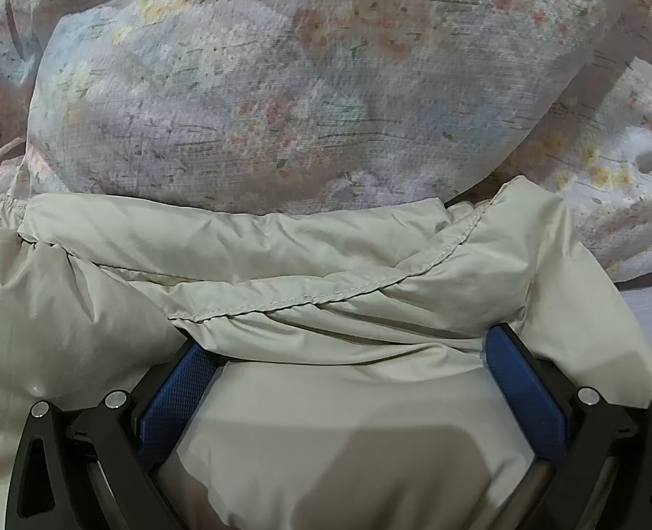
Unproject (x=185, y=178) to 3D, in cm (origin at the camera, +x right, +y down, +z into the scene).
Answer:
(-5.3, -3.1, 11.0)

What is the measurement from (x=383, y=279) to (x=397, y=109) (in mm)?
58

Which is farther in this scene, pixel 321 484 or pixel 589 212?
pixel 589 212

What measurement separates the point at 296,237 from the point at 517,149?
9.6cm

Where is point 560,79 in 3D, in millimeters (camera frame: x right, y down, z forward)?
(83, -65, 77)

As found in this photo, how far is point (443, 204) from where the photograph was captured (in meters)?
0.116

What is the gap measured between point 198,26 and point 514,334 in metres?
0.160

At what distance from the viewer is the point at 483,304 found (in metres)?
0.099

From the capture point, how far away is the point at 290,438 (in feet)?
0.293

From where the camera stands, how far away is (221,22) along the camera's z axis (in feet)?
0.287

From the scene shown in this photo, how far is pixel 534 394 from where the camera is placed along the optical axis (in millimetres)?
71

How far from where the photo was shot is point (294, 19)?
3.35 inches

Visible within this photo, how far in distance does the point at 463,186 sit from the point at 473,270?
0.038m

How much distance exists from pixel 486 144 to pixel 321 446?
11.6 cm

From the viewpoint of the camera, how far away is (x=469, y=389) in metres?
0.097

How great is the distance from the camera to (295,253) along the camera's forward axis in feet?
0.362

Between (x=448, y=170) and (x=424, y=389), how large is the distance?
7.9 cm

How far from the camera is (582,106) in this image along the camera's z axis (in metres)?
0.092

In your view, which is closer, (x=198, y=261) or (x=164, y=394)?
(x=164, y=394)

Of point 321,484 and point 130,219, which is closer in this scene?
point 321,484

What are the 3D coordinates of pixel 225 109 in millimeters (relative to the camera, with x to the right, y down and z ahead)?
(-37, -54, 101)
